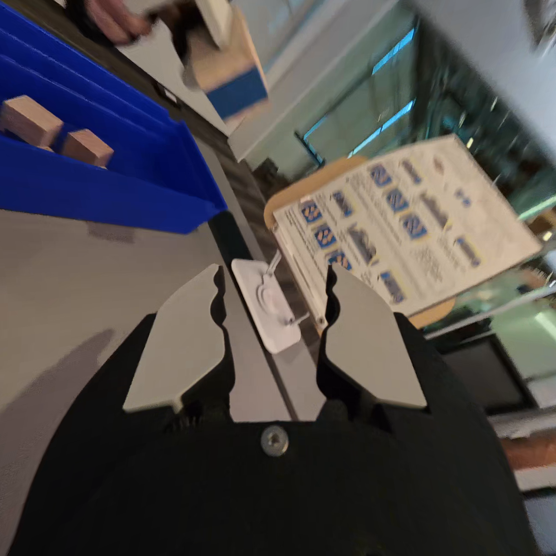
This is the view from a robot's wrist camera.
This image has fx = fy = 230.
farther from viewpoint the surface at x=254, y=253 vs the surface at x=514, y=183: the surface at x=514, y=183
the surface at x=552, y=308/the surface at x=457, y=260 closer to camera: the surface at x=457, y=260
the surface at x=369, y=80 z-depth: 365 cm
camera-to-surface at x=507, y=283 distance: 367 cm
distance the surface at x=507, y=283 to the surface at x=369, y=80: 385 cm
